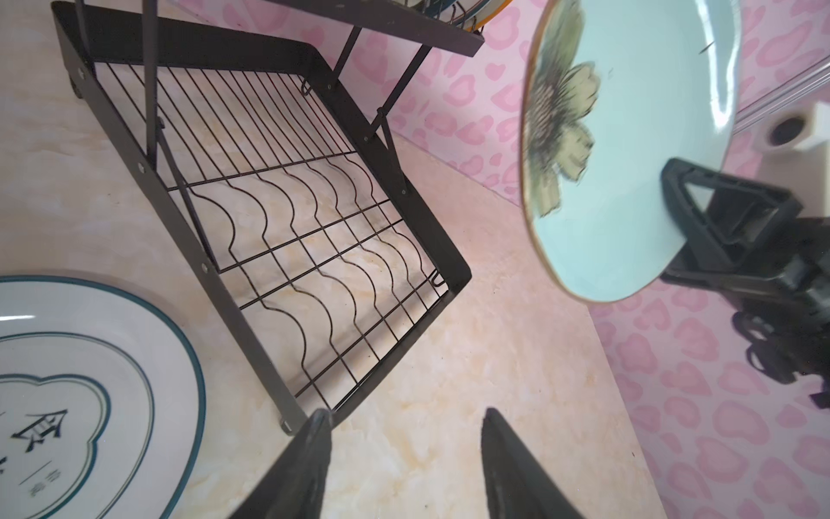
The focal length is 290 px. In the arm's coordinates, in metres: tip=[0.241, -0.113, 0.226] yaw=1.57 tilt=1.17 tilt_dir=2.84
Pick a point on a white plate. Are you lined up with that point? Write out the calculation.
White plate: at (90, 382)
Where the gripper would land, going straight down: (250, 458)
Offset right in the picture ≈ -0.118 m
Offset up in the picture ≈ 0.041 m
Picture right, in the arm's axes = (cos(yaw), sin(yaw)) = (cos(1.57), sin(1.57)) = (0.001, 1.000)
Picture up, in the arm's axes = (-sin(yaw), cos(yaw)) = (-1.000, 0.001)
Move = offset right * picture right + offset up * picture up = -0.118 * (0.001, 1.000) + 0.041 * (-1.000, 0.001) = (-0.041, -0.118) m
New position = tip + move = (0.241, -0.113) + (-0.041, -0.118) = (0.200, -0.231) m
Distance to move = sqrt((-0.041)^2 + (-0.118)^2) = 0.125 m
Lined up (within 0.02 m)? 0.125 >= 0.02, so no
